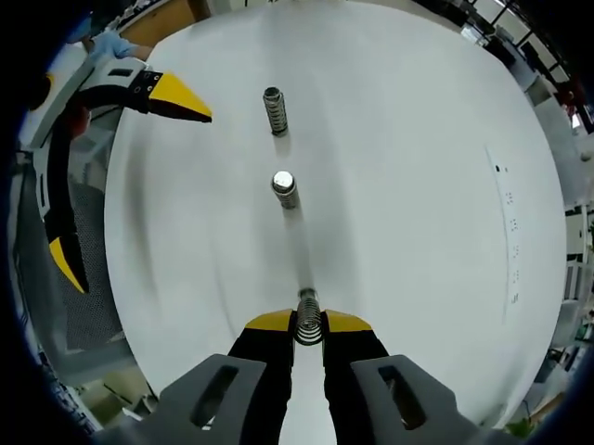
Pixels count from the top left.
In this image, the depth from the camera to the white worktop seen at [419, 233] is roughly 16.9 cm.
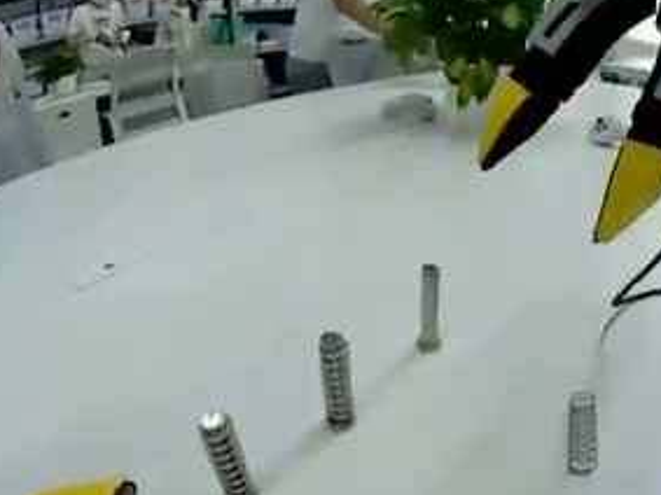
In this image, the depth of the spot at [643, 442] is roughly 21.2 cm.
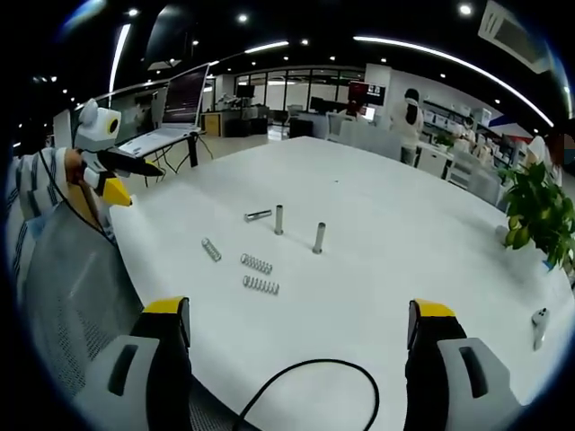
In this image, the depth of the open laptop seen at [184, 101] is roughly 51.3 cm.
